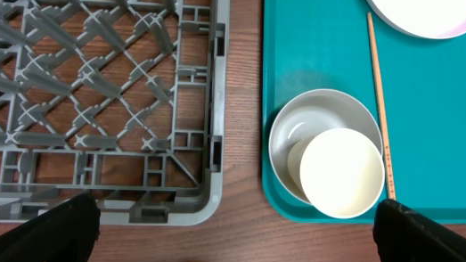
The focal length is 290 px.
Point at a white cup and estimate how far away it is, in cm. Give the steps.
Location: (335, 163)
Endpoints: (314, 136), (368, 208)
Span in the image = √((368 - 314)² + (208 - 136)²) = 90 px
True span ≈ 7.7 cm
Distance from the camera = focal length × true span / span in the image = 290 × 7.7 / 90 = 24.8 cm
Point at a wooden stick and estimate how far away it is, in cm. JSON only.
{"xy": [371, 19], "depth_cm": 36.4}
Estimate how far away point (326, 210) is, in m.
0.245
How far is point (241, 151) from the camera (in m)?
0.333
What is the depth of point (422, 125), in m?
0.357
